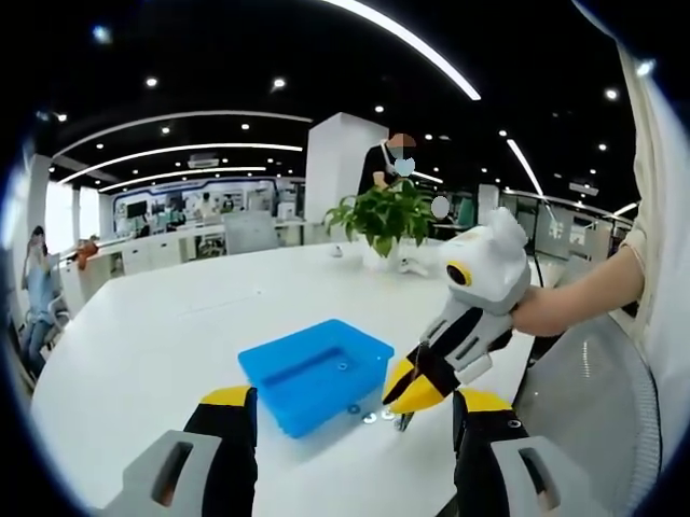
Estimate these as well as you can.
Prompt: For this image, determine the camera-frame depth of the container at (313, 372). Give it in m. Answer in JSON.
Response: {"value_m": 0.301}

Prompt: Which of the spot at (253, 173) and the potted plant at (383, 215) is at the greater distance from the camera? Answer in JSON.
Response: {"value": "spot at (253, 173)"}

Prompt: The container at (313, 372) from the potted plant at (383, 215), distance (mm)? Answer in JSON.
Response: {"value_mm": 528}

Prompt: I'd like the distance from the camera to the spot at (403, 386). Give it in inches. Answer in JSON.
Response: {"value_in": 7.7}

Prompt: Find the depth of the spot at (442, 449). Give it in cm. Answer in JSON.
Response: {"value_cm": 18.2}

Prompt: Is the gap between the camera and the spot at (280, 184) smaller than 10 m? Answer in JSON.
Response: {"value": true}

